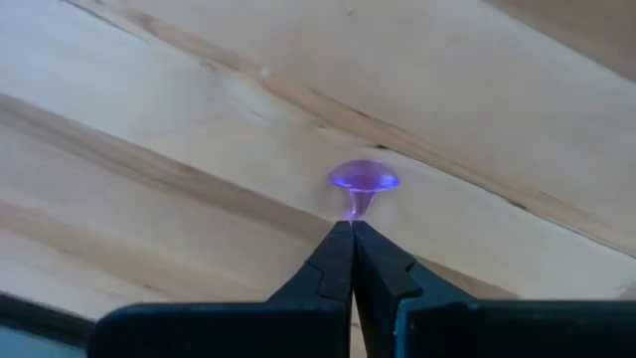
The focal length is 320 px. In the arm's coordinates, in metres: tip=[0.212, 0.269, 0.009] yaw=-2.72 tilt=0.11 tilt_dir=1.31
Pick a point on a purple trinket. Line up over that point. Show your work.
Purple trinket: pixel (363, 183)
Going straight down, the gripper lands at: (353, 209)
Error right in the image: about 0.003 m
Error up in the image: about 0.012 m
Image right, in the arm's axes = (cos(yaw), sin(yaw)) = (cos(-2.72), sin(-2.72)) = (-0.912, -0.409)
Image up, in the arm's axes = (-sin(yaw), cos(yaw)) = (0.409, -0.912)
Move = error right * image right + error up * image up = 0.003 * (-0.912, -0.409) + 0.012 * (0.409, -0.912) = (0.002, -0.012) m
New position = tip + move = (0.212, 0.269) + (0.002, -0.012) = (0.214, 0.257) m
Length of the move = sqrt(0.002^2 + (-0.012)^2) = 0.012 m
Lined up before the move (within 0.02 m)? 0.012 < 0.02, so yes
